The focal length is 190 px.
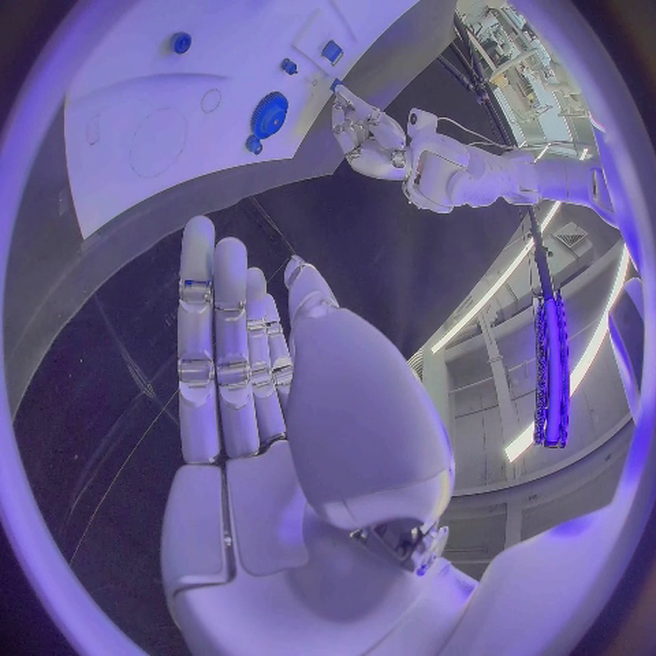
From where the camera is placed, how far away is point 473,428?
181.3cm

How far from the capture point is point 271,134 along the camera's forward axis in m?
0.208

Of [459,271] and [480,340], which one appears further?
[480,340]

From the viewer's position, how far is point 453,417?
2.070m

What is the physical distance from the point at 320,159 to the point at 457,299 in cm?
112.0

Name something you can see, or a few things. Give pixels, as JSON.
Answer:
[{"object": "round blue knob", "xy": [268, 116]}]

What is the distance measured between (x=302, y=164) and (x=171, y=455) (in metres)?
0.860

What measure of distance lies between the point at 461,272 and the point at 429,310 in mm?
298

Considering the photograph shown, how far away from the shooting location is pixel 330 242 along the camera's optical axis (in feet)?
3.225

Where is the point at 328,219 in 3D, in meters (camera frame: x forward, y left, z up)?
(0.925, -0.038, 0.466)

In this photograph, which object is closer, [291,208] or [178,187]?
[178,187]

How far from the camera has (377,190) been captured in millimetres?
830

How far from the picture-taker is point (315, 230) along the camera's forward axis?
37.74 inches

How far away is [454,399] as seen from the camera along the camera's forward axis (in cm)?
217.8

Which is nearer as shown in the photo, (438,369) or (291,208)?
(291,208)

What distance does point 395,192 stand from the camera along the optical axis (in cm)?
82.2

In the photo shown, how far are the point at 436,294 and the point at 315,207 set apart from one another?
86.8 cm

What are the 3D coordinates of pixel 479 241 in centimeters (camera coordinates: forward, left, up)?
(86.1, -99.5, 43.7)
